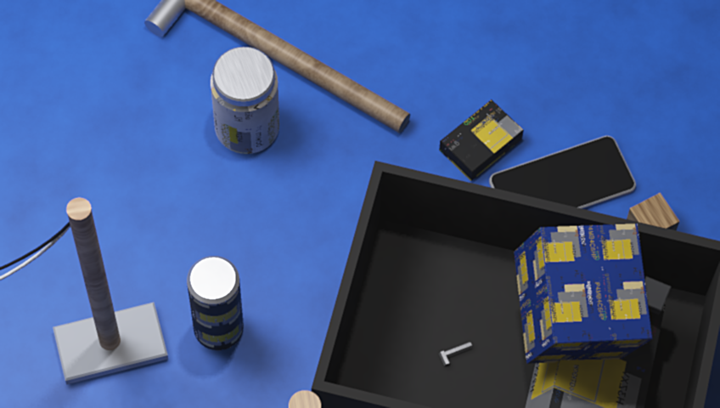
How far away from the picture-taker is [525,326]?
2192mm

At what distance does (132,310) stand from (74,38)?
13.67 inches

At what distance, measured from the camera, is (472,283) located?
2.329 m

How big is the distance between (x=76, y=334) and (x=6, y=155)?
235 mm

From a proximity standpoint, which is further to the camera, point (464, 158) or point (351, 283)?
point (464, 158)

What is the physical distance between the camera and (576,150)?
2.393 meters

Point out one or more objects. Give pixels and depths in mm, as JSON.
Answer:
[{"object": "block", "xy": [655, 294], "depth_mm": 2219}, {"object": "jar", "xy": [245, 100], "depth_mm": 2284}]

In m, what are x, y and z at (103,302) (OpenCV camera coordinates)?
(-0.255, 0.097, 2.162)

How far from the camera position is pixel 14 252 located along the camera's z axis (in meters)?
2.339

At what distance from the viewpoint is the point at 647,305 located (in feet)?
7.001

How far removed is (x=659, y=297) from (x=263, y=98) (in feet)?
1.518

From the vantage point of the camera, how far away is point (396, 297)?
2320 mm

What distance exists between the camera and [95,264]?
208.1 cm

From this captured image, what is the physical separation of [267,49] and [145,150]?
0.582 ft

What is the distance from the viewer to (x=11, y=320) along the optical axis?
2.305 m

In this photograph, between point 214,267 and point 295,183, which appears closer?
point 214,267

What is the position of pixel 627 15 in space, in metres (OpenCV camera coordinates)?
(0.305, -0.214, 2.477)
